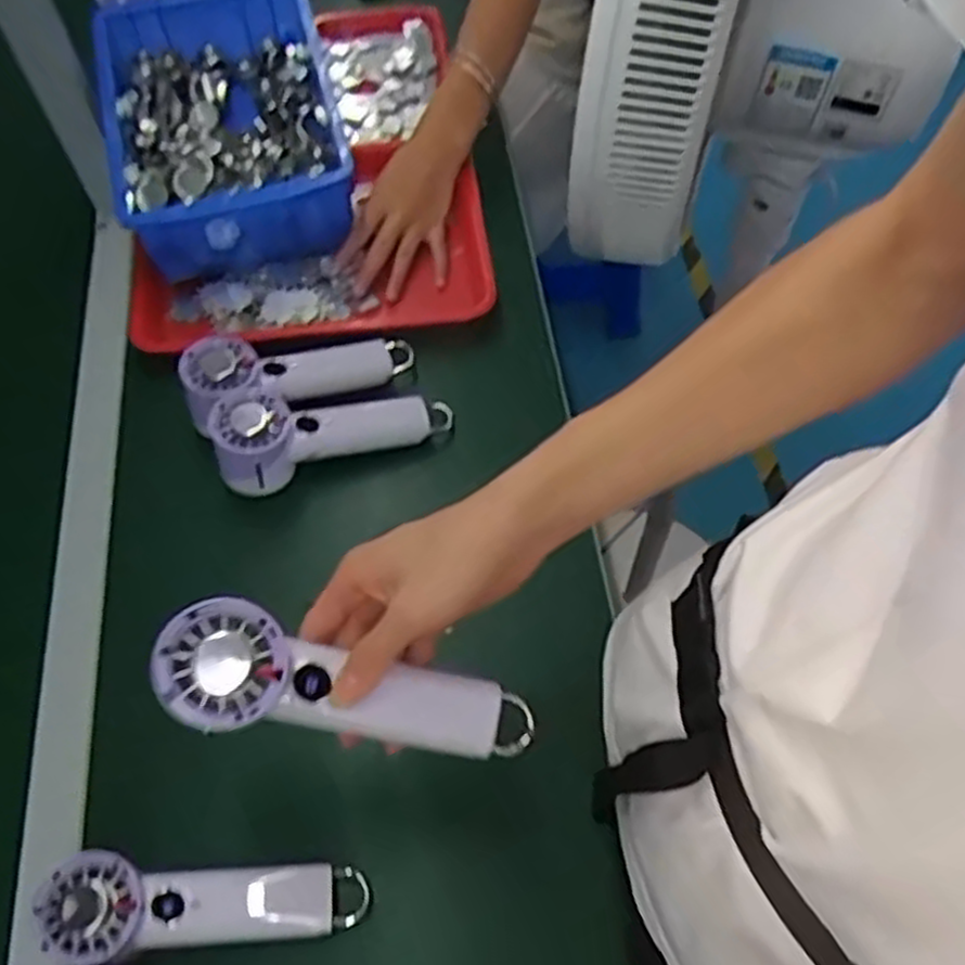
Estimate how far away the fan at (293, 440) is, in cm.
71.6
